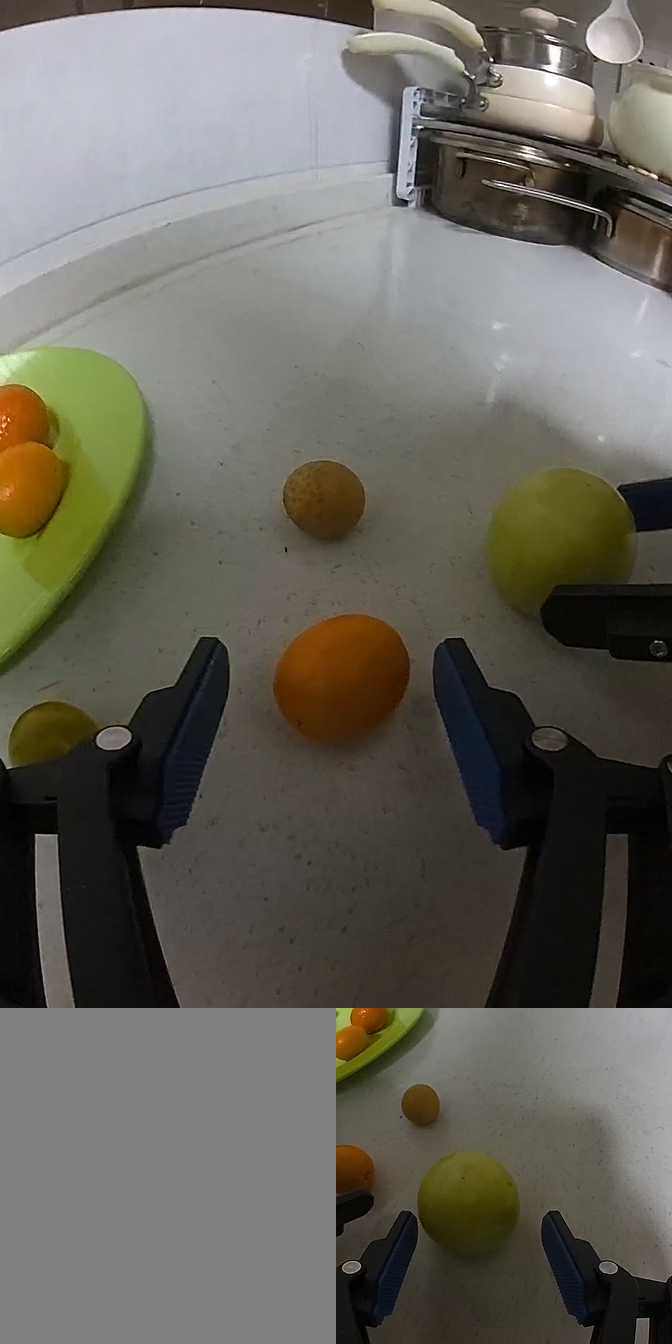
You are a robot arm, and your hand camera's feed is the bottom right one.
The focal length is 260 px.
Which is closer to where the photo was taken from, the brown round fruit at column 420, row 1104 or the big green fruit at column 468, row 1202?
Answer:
The big green fruit.
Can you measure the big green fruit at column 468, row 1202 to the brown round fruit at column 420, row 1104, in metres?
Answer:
Just about 0.084 metres.
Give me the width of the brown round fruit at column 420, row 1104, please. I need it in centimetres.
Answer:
It measures about 2.6 centimetres.
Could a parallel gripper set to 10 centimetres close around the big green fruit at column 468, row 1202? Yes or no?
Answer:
yes
